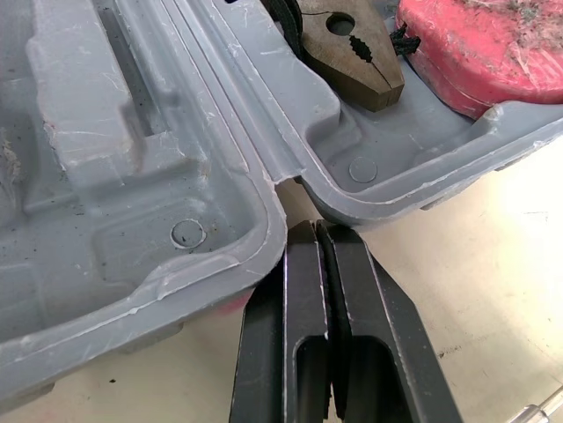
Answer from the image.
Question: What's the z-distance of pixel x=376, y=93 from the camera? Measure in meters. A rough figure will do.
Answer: about 0.09 meters

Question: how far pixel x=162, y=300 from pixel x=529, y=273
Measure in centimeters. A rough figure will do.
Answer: about 9 centimeters

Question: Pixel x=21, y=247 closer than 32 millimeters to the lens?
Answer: no

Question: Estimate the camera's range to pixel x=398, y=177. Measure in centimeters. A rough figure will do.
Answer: about 8 centimeters

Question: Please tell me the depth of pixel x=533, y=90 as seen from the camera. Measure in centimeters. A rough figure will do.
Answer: about 9 centimeters

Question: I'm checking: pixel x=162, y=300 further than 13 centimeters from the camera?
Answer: no

